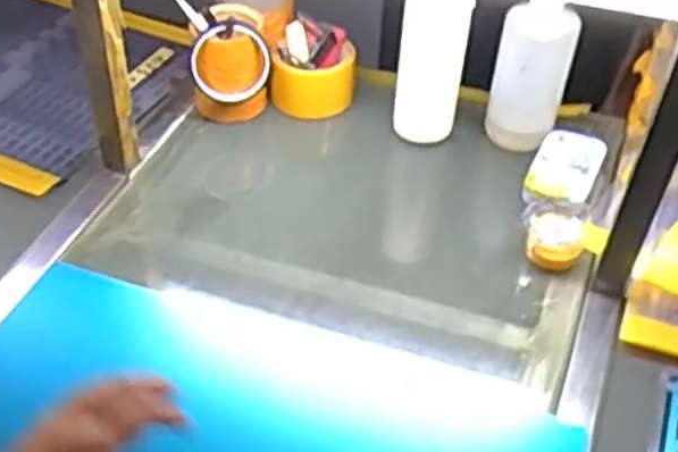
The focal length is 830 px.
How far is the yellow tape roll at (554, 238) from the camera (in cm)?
79.2
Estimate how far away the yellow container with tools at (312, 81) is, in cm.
98.9
